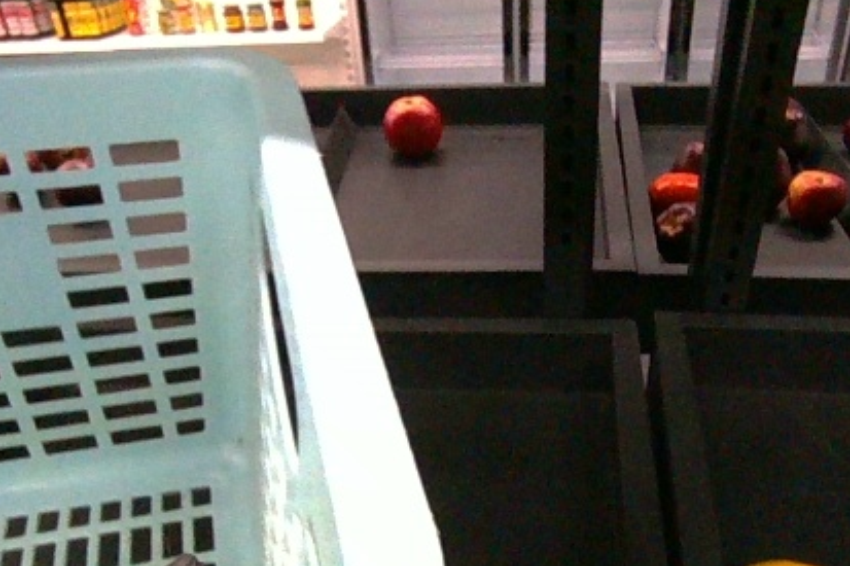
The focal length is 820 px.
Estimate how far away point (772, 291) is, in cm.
84.9
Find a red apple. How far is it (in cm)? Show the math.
Location: (414, 120)
Opposite edges: (413, 95), (413, 157)
Size in pixels = 157 - 95 = 62 px
True size ≈ 10.7 cm
Distance = focal length · true size / size in pixels = 820 · 10.7 / 62 = 141.5 cm
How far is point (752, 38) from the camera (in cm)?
68.3
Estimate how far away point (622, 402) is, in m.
0.717
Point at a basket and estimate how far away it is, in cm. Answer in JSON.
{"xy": [101, 371], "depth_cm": 35.7}
